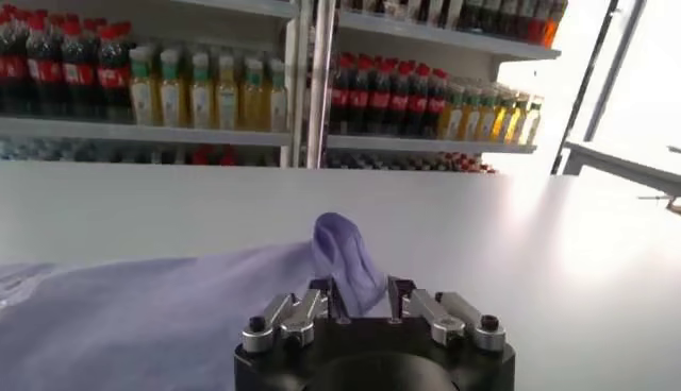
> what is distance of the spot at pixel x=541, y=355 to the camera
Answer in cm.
25.9 cm from the camera.
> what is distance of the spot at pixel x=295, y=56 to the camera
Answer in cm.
98.1 cm from the camera.
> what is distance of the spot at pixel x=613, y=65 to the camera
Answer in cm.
207.8 cm from the camera.
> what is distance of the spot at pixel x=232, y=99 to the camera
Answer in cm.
98.7 cm from the camera.
